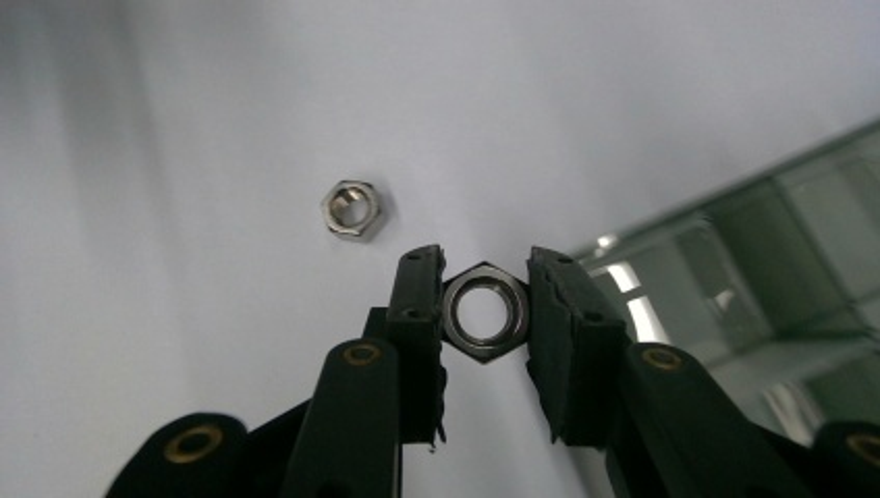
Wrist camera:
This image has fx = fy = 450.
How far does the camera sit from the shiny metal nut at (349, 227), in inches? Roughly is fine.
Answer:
About 6 in from the camera.
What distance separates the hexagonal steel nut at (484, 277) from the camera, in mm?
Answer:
101 mm from the camera.
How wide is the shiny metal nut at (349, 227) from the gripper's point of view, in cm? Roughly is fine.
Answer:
roughly 2 cm
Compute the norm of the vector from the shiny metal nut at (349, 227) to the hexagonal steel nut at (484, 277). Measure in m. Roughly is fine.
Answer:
Roughly 0.08 m in a straight line.
